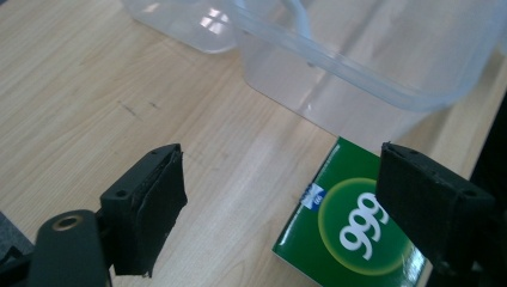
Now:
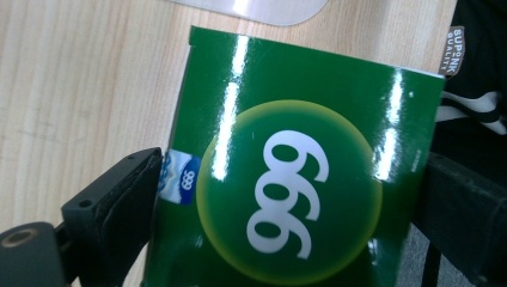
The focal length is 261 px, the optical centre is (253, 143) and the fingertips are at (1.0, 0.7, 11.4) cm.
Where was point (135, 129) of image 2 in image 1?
[252, 174]
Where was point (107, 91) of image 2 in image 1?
[244, 147]
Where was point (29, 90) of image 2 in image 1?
[199, 131]
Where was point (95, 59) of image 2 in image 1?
[244, 128]
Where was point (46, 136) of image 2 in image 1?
[196, 159]
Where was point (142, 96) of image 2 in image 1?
[264, 158]
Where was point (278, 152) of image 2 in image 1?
[365, 202]
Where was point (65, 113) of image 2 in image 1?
[213, 150]
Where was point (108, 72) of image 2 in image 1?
[249, 138]
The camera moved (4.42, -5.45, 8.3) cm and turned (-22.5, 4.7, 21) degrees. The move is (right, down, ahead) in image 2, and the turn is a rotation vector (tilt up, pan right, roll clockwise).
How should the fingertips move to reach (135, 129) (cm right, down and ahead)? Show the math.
Same point in image 1: (252, 174)
Lens distortion: small
Corrected for the turn = (252, 174) rotated by (22.5, -4.7, -21) degrees = (223, 74)
Disparity in x = 223 - 135 = 88 px
Pixels from centre = 223 - 253 = -30 px
Depth = (focal length × move right - pixels from centre × move ahead) / disparity = (261 × 4.42 - (-30) × 8.3) / 88 = (1153.62 - (-249)) / 88 = 1402.62 / 88 = 15.9 cm
Right of the camera = (x - centre x) × depth / focal length = (135 - 253) × 15.9 / 261 = -7.2 cm
Down from the camera = (y - centre y) × depth / focal length = (129 - 143) × 15.9 / 261 = -0.9 cm
From the fingertips = (right, down, depth) - fingertips = (-7.2, -0.9, 15.9) - (1.0, 0.7, 11.4) = (-8.2, -1.6, 4.5) cm
Between the fingers? no
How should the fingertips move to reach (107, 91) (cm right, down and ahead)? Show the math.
Same point in image 1: (244, 147)
Lens distortion: small
Corrected for the turn = (244, 147) rotated by (22.5, -4.7, -21) degrees = (204, 49)
Disparity in x = 204 - 107 = 97 px
Pixels from centre = 204 - 253 = -49 px
Depth = (focal length × move right - pixels from centre × move ahead) / disparity = (261 × 4.42 - (-49) × 8.3) / 97 = (1153.62 - (-406.7)) / 97 = 1560.32 / 97 = 16.1 cm
Right of the camera = (x - centre x) × depth / focal length = (107 - 253) × 16.1 / 261 = -9.0 cm
Down from the camera = (y - centre y) × depth / focal length = (91 - 143) × 16.1 / 261 = -3.2 cm
From the fingertips = (right, down, depth) - fingertips = (-9.0, -3.2, 16.1) - (1.0, 0.7, 11.4) = (-10.0, -3.9, 4.7) cm
Between the fingers? no
